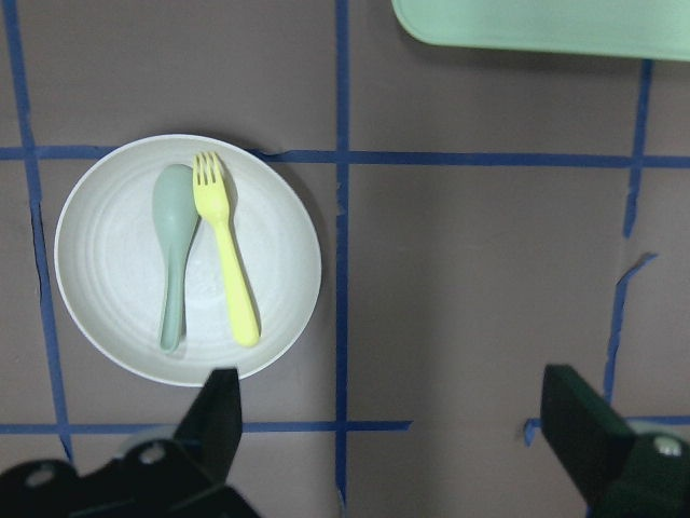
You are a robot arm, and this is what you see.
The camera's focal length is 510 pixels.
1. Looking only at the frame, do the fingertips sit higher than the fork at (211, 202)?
No.
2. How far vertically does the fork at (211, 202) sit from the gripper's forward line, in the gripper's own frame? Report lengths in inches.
That's 1.3 in up, gripper frame.
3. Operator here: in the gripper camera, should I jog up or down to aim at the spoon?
Up, in the image.
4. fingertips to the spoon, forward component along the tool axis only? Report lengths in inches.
Approx. 9.1 in.
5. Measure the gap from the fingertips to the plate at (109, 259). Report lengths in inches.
Around 12.7 in to the plate at (109, 259).
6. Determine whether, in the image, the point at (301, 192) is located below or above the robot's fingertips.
In the image, the point at (301, 192) is above the robot's fingertips.
